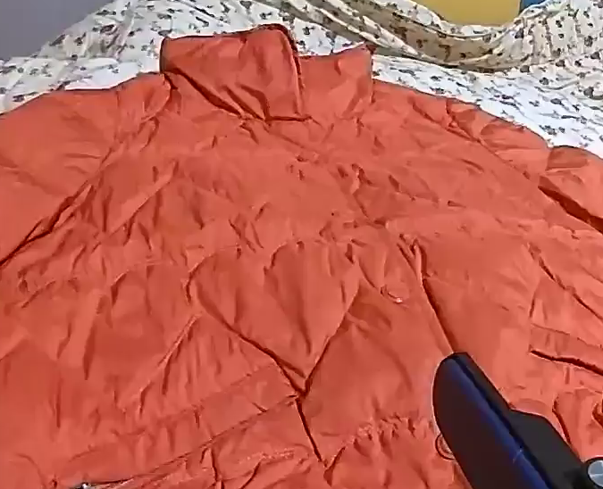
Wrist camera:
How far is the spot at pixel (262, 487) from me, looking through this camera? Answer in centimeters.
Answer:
Estimated at 24 centimeters.
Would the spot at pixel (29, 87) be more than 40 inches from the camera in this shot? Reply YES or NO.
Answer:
NO.
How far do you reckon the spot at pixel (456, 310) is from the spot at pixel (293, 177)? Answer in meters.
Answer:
That's roughly 0.16 meters.
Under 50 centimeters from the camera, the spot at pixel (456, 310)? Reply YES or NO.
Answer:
YES.
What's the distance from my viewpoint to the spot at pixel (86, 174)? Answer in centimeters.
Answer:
Its depth is about 40 centimeters.
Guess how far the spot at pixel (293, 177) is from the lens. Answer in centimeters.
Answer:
The camera is 41 centimeters from the spot at pixel (293, 177).
